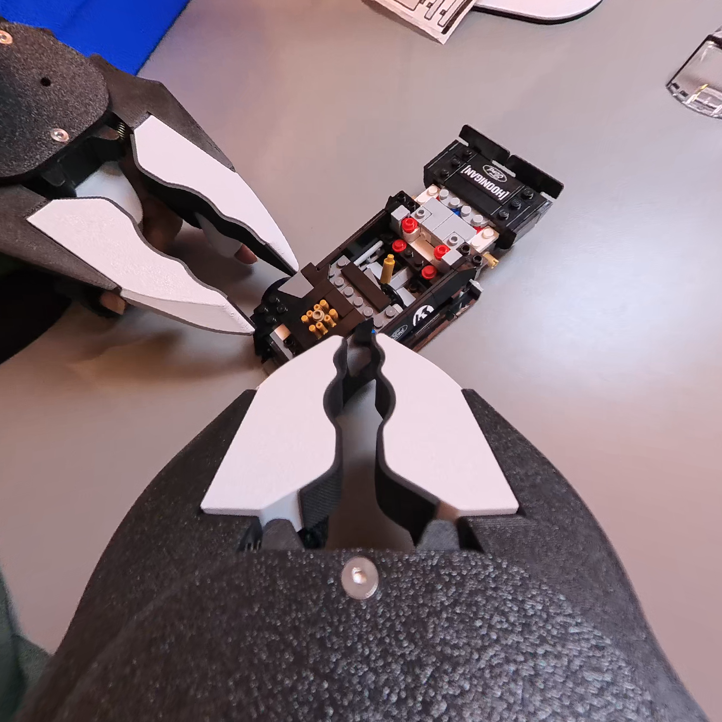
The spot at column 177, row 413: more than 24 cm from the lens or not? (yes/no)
no
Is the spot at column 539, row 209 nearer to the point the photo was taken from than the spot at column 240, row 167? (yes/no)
yes
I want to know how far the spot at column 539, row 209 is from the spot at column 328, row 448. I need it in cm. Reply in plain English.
The spot at column 539, row 209 and the spot at column 328, row 448 are 15.2 cm apart.
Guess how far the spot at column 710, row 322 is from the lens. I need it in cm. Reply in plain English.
The camera sees the spot at column 710, row 322 at a depth of 14.7 cm.
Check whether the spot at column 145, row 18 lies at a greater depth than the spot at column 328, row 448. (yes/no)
yes
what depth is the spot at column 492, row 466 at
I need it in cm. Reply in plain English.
From the viewpoint of this photo, the spot at column 492, row 466 is 7.2 cm away.
